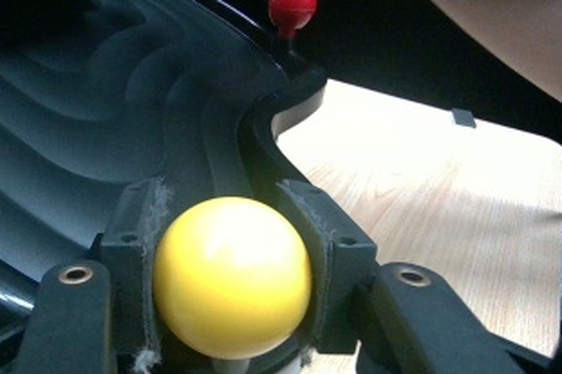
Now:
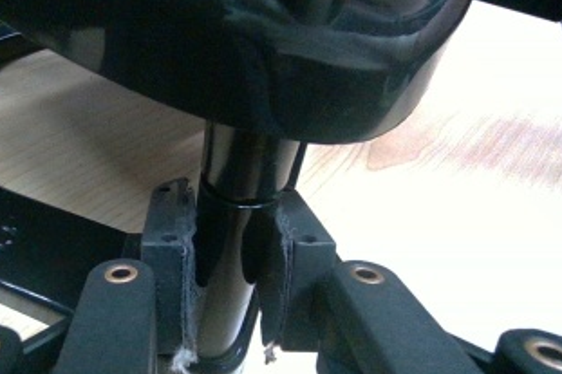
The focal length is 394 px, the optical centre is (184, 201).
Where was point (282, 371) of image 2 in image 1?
out of view
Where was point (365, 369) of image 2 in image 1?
on the gripper
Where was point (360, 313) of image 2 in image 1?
on the gripper
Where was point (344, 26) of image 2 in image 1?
on the gripper
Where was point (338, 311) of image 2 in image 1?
on the gripper
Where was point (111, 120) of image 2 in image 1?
hidden
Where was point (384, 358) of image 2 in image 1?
on the gripper
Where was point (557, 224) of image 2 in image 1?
hidden
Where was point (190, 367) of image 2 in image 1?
on the gripper
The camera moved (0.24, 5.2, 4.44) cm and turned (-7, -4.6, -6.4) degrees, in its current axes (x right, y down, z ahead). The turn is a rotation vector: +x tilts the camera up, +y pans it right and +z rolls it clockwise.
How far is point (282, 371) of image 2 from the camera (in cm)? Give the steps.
Same point in image 1: out of view, so can't triangulate
Estimated depth ~ 12.7 cm
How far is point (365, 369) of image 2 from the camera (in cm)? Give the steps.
Same point in image 1: it moves with the camera, so can't triangulate
Estimated depth ~ 5.8 cm
